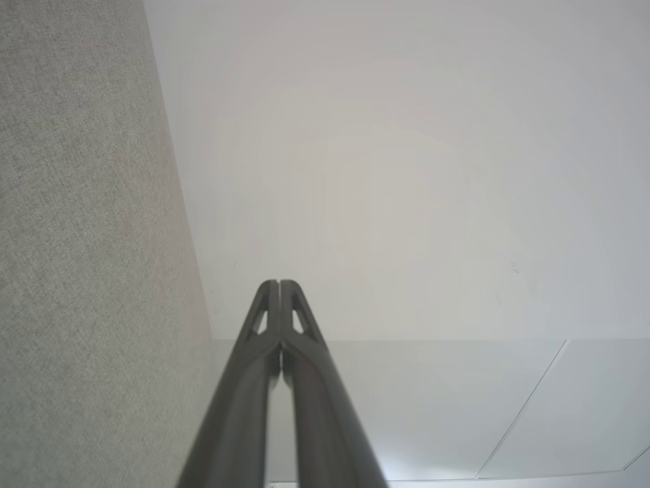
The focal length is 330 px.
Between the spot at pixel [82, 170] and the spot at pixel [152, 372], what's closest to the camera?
spot at pixel [82, 170]
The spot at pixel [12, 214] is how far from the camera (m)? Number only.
0.139
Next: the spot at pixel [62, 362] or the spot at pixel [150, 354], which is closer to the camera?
spot at pixel [62, 362]
